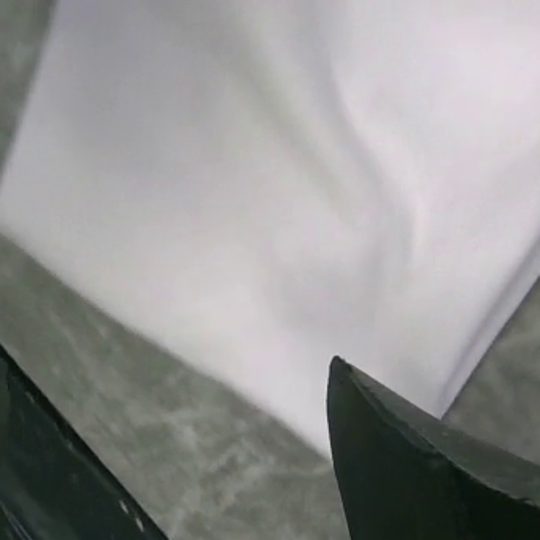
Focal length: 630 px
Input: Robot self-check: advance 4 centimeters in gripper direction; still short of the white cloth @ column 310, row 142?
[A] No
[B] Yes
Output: B
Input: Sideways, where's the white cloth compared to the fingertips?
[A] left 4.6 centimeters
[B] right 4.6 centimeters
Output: B
